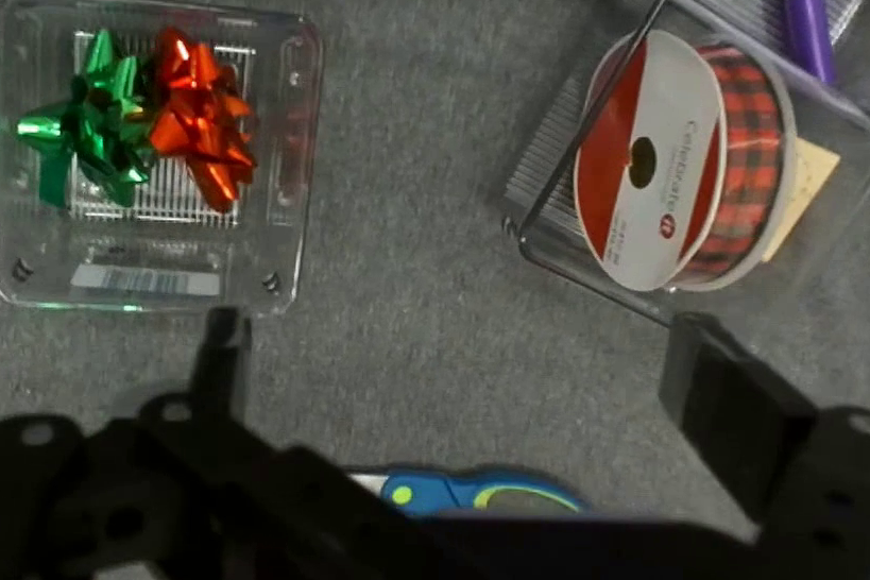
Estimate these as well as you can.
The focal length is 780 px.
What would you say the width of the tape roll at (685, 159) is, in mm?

Close to 81 mm.

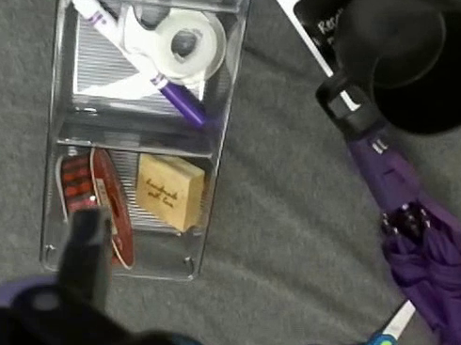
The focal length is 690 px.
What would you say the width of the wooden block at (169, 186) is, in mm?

Close to 52 mm.

